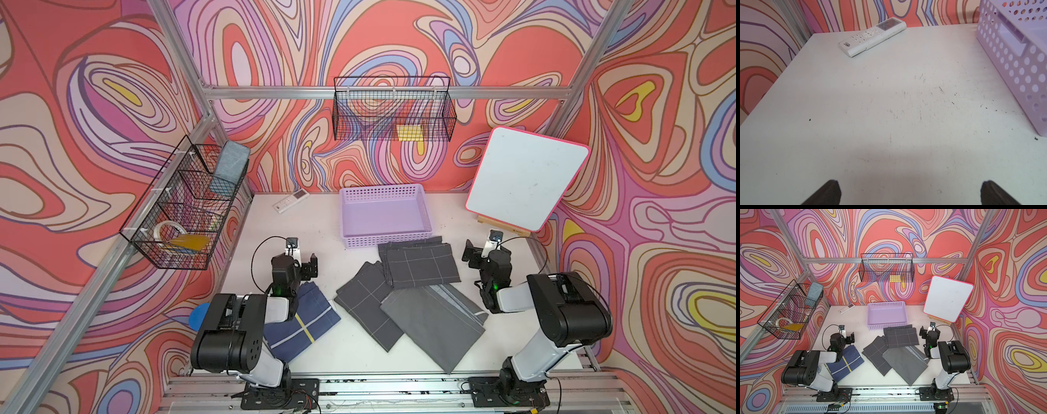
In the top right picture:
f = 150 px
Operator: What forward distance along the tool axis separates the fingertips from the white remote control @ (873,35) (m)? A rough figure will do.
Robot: around 0.30 metres
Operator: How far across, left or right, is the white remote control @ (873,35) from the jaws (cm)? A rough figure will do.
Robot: left by 8 centimetres
